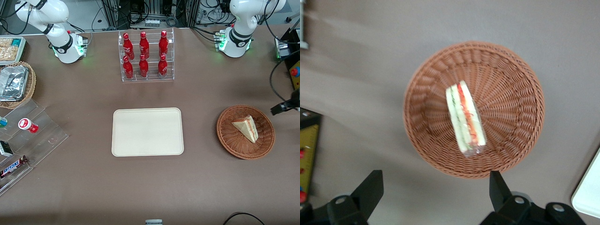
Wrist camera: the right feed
The range from the camera to the sandwich located at column 465, row 119 is 33.5 centimetres.
The distance separating the sandwich located at column 465, row 119 and pixel column 582, row 206 is roughly 41.0 centimetres.
The range from the camera to pixel column 582, row 206 is 46.8 centimetres.
The depth of pixel column 473, row 99 is 41.0 centimetres.
Between pixel column 460, row 28 and pixel column 325, row 141, the one that lies farther from the camera is pixel column 325, row 141.
Along the camera's viewing axis, pixel column 489, row 28 is 39.2 centimetres out.
